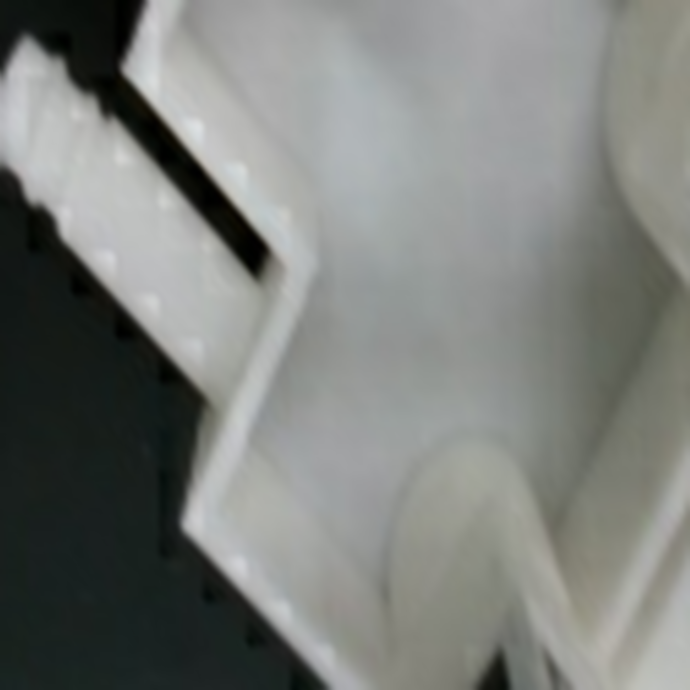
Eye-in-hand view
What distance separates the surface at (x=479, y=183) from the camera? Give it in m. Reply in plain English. I'd say 0.16 meters.
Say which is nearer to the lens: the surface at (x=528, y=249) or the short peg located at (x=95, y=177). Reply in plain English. The short peg located at (x=95, y=177) is closest.
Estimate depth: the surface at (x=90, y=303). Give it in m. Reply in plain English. It's 0.17 meters away.
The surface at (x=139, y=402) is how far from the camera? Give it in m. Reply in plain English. Maybe 0.17 meters.
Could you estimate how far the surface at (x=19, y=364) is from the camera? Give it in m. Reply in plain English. 0.17 meters, roughly.
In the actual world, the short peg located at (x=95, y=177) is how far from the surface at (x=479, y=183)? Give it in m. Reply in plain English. Just about 0.07 meters.
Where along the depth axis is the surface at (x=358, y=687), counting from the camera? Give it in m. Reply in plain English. That's 0.15 meters.
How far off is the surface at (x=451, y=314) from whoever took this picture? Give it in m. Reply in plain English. Depth: 0.17 meters.
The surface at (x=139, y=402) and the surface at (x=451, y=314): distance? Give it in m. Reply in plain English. ~0.06 meters
